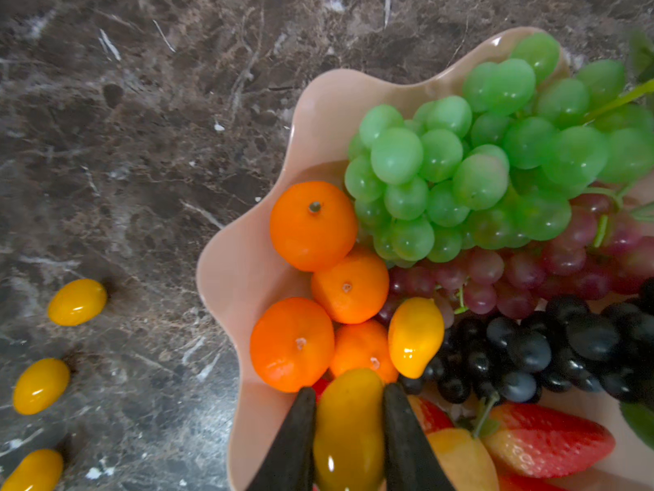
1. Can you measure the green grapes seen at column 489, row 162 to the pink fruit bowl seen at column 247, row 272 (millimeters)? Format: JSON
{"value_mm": 118}
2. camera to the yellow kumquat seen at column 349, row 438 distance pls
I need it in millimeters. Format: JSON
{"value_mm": 78}
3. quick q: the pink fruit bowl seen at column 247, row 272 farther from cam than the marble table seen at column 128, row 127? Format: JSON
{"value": false}
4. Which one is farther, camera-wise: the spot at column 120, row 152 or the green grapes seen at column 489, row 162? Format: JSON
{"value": "spot at column 120, row 152"}
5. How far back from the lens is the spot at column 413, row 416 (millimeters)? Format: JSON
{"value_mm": 76}
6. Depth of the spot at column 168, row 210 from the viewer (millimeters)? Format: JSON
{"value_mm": 212}
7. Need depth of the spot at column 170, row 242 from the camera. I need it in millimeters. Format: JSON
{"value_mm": 211}
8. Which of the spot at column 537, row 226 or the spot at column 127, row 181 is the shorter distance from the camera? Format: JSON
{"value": "spot at column 537, row 226"}
